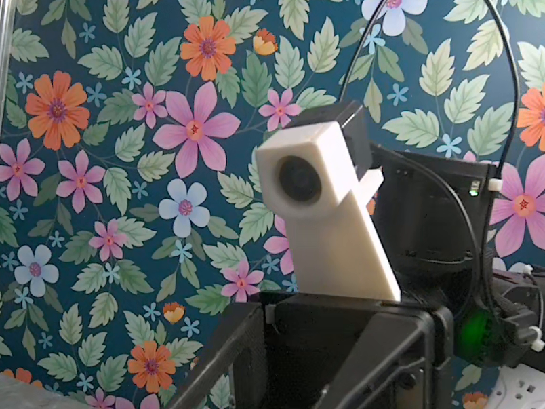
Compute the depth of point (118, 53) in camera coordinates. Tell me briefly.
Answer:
About 76.0 cm.
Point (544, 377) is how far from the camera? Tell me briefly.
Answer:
It's about 44.5 cm away.
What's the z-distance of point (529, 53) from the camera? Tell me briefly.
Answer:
Estimated at 66.8 cm.
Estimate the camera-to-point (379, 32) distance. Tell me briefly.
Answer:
Point (379, 32) sits about 69.7 cm away.
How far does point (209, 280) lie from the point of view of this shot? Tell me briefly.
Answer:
Point (209, 280) sits about 74.4 cm away.
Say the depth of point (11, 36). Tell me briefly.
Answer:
That's 78.9 cm.
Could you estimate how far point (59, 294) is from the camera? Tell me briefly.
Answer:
78.3 cm or so.
